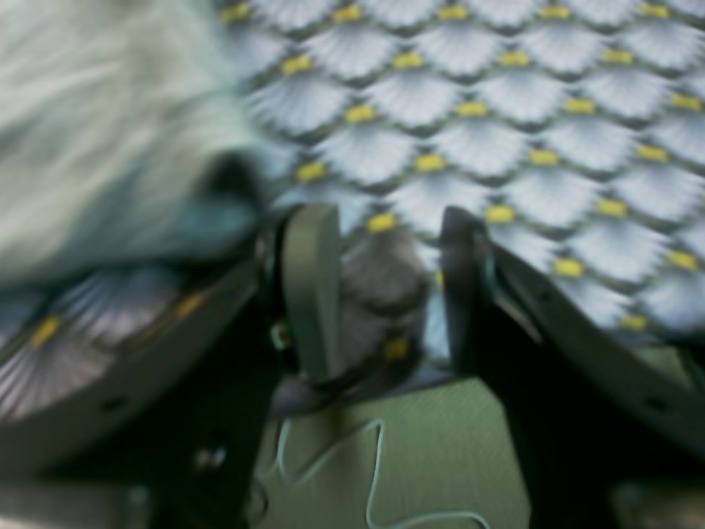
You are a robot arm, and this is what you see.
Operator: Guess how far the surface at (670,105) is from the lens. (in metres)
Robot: Roughly 0.144 metres.
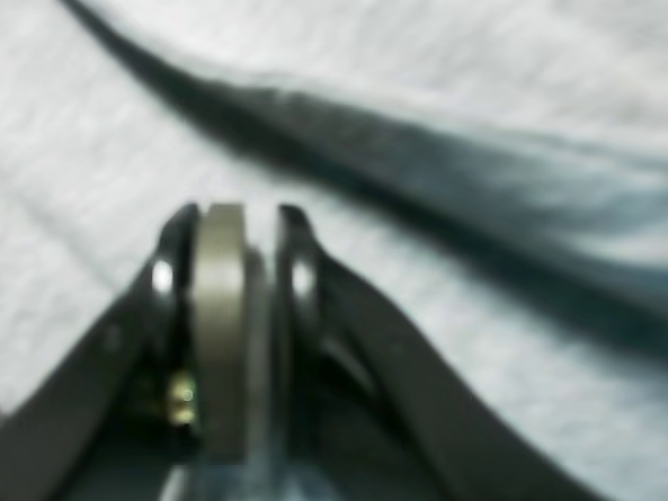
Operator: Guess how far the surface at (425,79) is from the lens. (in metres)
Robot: Roughly 0.124 metres.
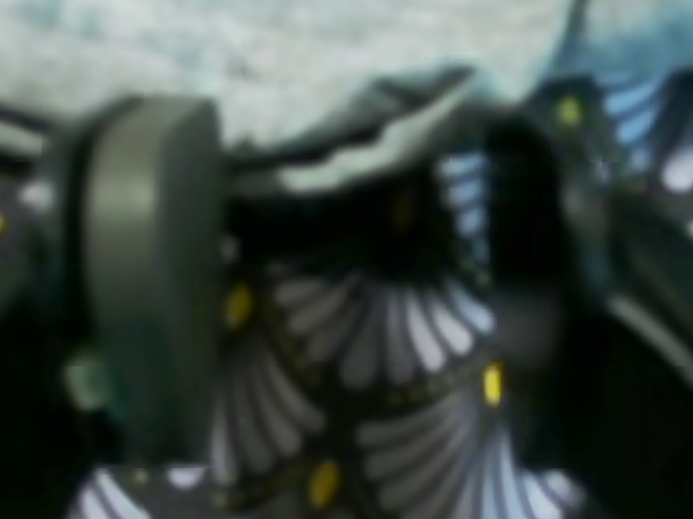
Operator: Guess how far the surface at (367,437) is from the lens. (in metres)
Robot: Roughly 0.124 metres.
